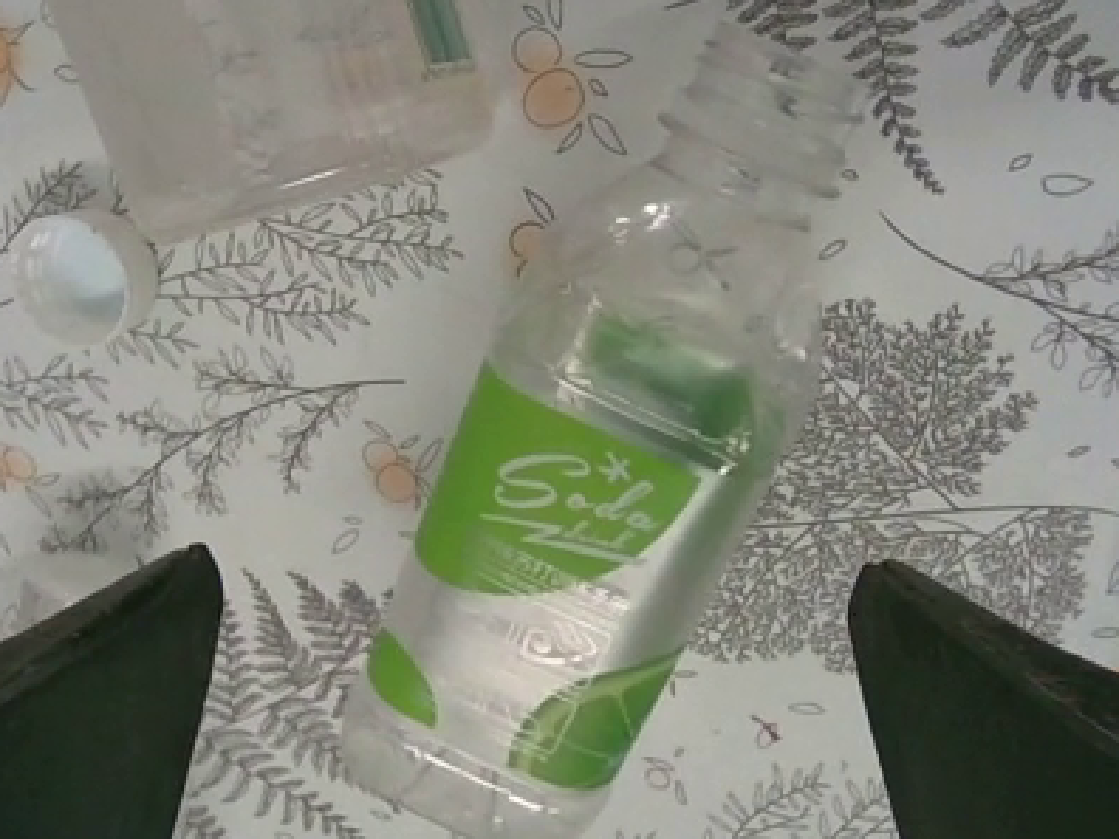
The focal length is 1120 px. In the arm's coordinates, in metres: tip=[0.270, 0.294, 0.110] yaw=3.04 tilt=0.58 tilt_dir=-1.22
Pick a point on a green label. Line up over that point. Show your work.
Green label: pixel (549, 498)
Going straight down, the gripper lands at: (601, 470)
Gap right in the picture ≈ -0.008 m
Gap up in the picture ≈ -0.006 m
Picture right, in the arm's axes = (cos(yaw), sin(yaw)) = (cos(3.04), sin(3.04)) = (-0.995, 0.101)
Picture up, in the arm's axes = (-sin(yaw), cos(yaw)) = (-0.101, -0.995)
Move = gap right × picture right + gap up × picture up = -0.008 × (-0.995, 0.101) + (-0.006) × (-0.101, -0.995) = (0.009, 0.005) m
Target = tip + move = (0.270, 0.294) + (0.009, 0.005) = (0.279, 0.299) m
Distance to move = √(0.009² + 0.005²) = 0.010 m
Lined up already (within 0.02 m)? 0.010 < 0.02, so yes
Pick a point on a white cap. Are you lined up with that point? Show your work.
White cap: pixel (83, 269)
Going straight down, the gripper lands at: (601, 470)
Gap right in the picture ≈ -0.133 m
Gap up in the picture ≈ 0.017 m
Picture right, in the arm's axes = (cos(yaw), sin(yaw)) = (cos(3.04), sin(3.04)) = (-0.995, 0.101)
Picture up, in the arm's axes = (-sin(yaw), cos(yaw)) = (-0.101, -0.995)
Move = gap right × picture right + gap up × picture up = -0.133 × (-0.995, 0.101) + 0.017 × (-0.101, -0.995) = (0.131, -0.030) m
Target = tip + move = (0.270, 0.294) + (0.131, -0.030) = (0.401, 0.264) m
Distance to move = √(0.131² + (-0.030)²) = 0.134 m
Lined up (within 0.02 m)? 0.134 ≥ 0.02, so no
